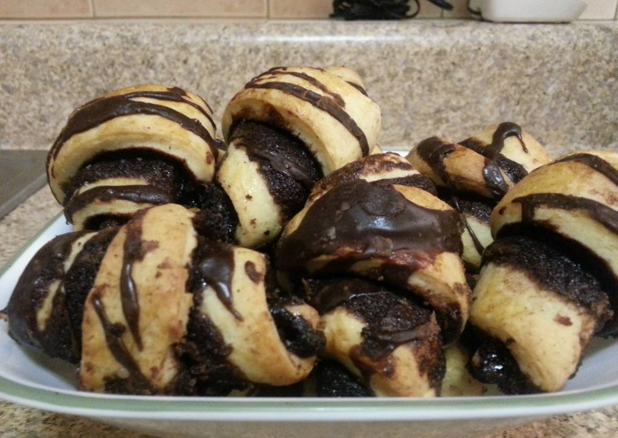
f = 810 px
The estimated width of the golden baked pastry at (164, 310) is 4.8 cm.
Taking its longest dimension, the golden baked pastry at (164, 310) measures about 7.8 cm.
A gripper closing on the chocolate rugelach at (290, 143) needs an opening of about 3.9 cm.
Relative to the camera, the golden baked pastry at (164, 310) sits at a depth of 19.9 cm.
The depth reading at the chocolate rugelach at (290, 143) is 25.8 cm.
